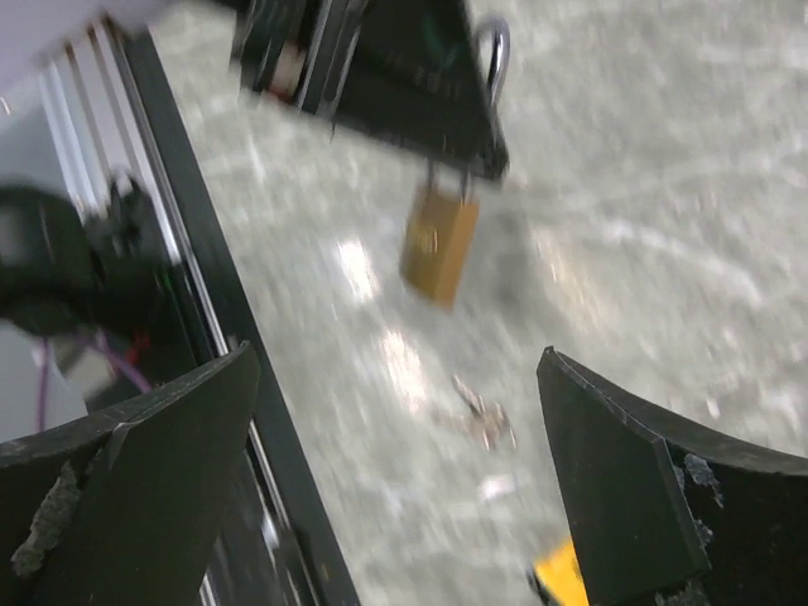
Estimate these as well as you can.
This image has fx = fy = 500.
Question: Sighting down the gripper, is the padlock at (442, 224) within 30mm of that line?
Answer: Yes

